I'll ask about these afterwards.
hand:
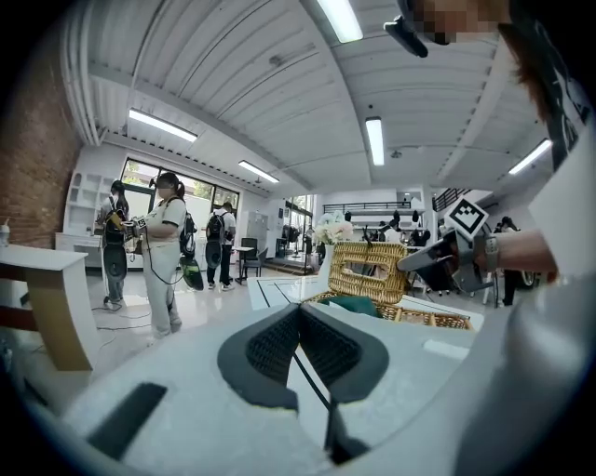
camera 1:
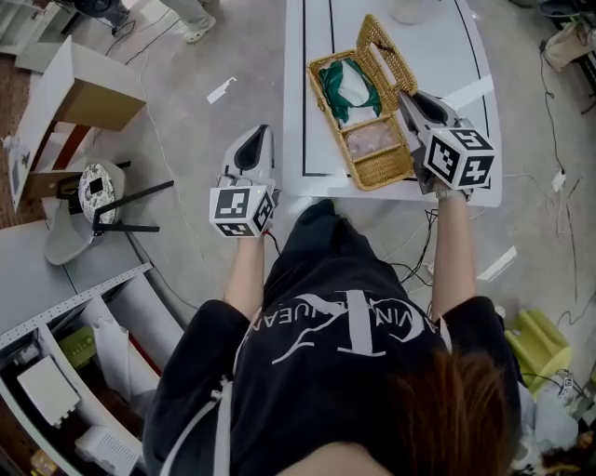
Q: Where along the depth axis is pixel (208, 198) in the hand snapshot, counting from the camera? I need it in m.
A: 3.77 m
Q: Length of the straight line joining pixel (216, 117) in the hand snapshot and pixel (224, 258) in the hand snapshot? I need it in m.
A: 2.49 m
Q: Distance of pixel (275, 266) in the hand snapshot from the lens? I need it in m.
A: 4.50 m
